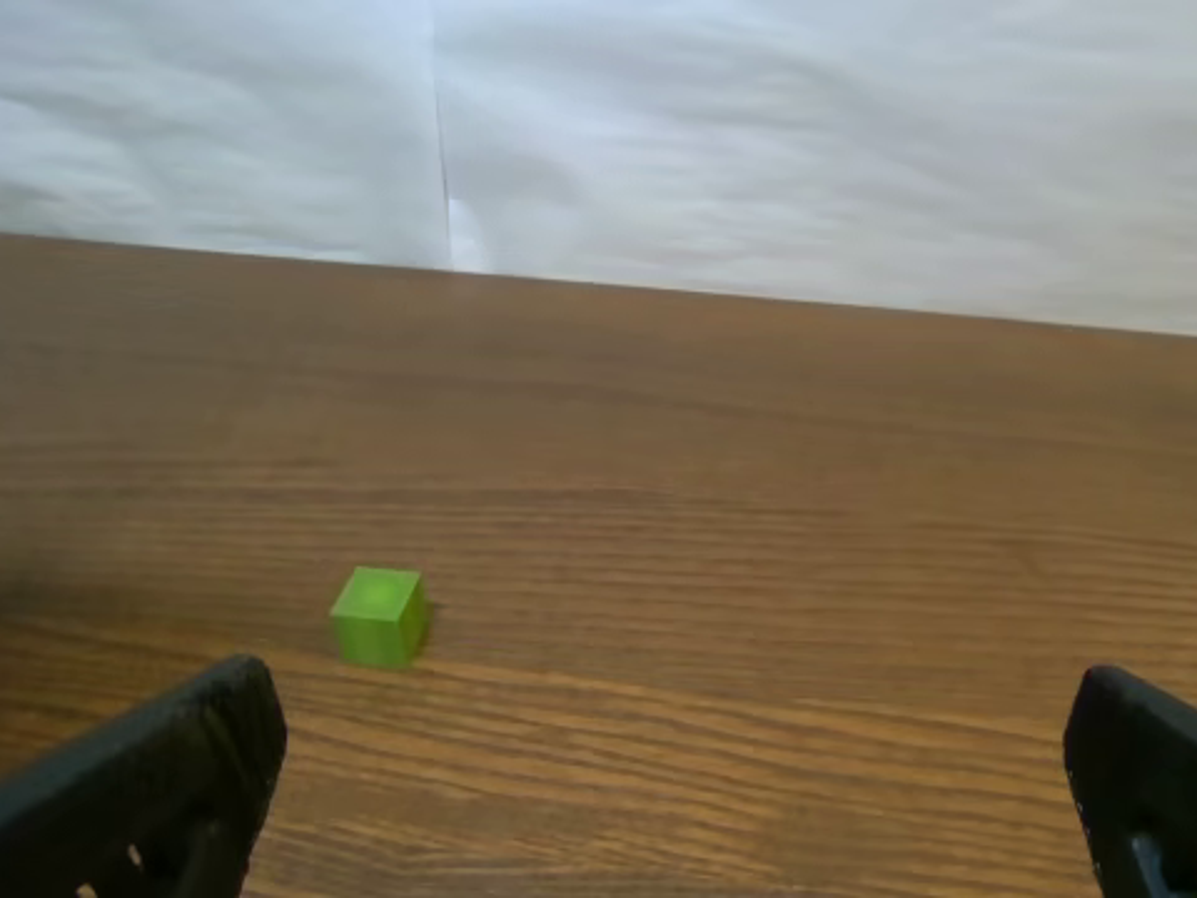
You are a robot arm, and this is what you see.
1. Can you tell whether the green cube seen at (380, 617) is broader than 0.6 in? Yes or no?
Yes.
